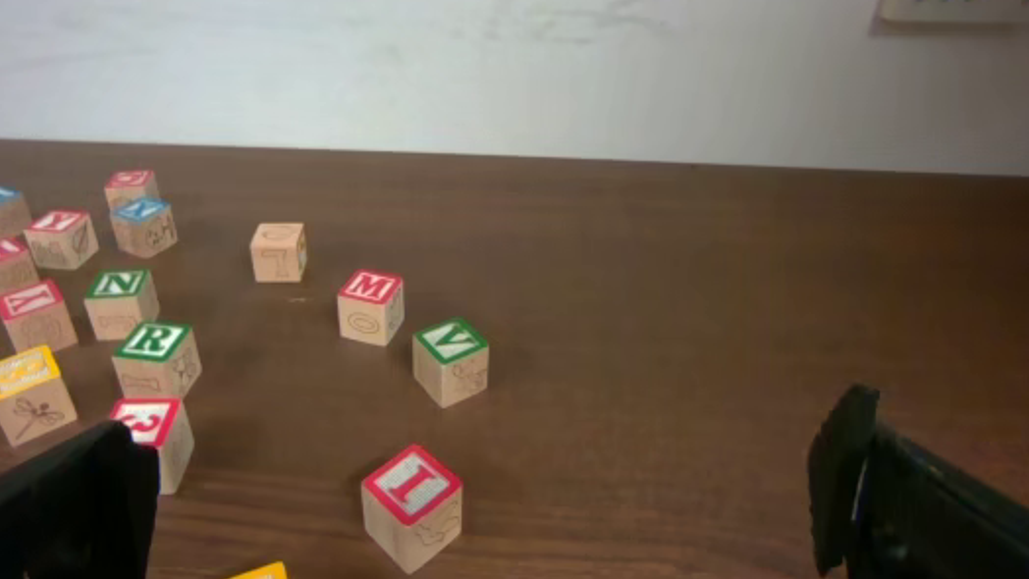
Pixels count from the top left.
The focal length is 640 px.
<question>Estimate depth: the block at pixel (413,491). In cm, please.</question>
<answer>25.5 cm</answer>
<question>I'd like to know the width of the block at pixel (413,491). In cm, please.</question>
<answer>4.3 cm</answer>
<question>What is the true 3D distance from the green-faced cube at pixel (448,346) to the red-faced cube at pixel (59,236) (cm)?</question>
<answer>28.5 cm</answer>
